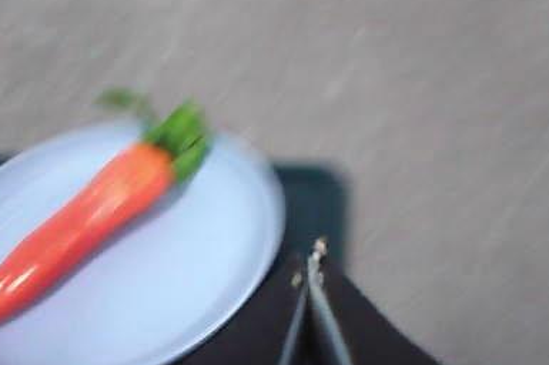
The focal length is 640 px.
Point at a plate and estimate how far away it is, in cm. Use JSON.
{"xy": [177, 271], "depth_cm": 37.0}
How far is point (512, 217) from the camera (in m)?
0.41
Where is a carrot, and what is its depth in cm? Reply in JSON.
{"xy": [171, 150], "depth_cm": 41.4}
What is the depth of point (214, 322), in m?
0.33
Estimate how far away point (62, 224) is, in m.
0.36
